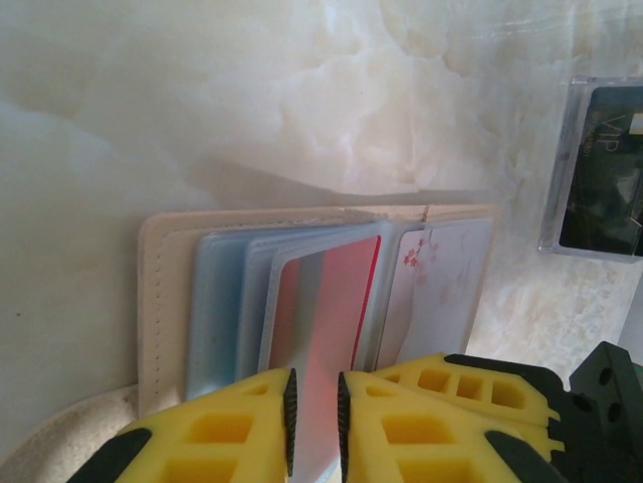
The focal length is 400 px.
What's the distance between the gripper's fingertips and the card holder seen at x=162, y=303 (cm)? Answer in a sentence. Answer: The card holder seen at x=162, y=303 is located 4.1 centimetres from the end effector's fingertips.
